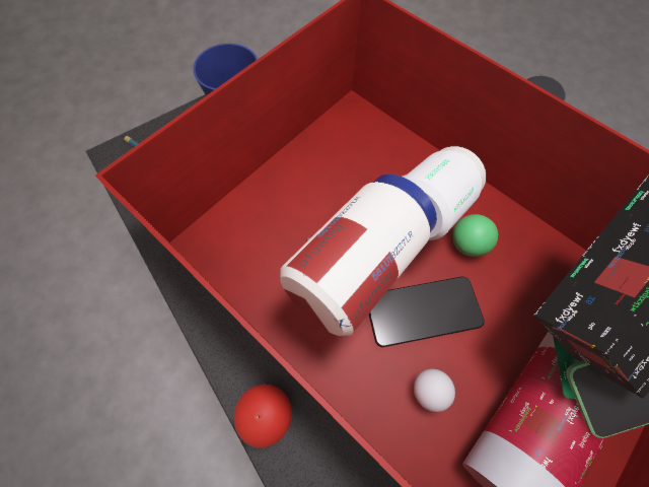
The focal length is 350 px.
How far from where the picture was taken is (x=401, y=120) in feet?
1.880

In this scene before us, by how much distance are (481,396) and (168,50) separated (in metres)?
1.777

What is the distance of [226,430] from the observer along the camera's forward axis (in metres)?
0.982

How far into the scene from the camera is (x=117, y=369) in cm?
104.0

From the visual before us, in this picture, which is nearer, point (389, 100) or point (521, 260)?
point (521, 260)

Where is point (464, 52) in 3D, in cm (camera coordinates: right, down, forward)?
(16.7, -22.8, 41.7)

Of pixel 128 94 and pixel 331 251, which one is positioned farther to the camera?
pixel 128 94

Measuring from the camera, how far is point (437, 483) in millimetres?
385

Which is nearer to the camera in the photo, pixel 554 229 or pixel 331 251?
pixel 331 251

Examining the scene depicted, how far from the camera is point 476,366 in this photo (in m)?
0.433

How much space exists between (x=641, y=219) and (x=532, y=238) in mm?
214

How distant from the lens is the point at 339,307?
0.884 feet

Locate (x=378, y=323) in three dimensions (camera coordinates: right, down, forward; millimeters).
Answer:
(69, 101, 444)

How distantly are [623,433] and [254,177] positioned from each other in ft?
1.875

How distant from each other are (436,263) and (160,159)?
0.369m

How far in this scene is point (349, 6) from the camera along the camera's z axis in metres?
0.457

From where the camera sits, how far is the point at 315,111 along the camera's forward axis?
56.1cm
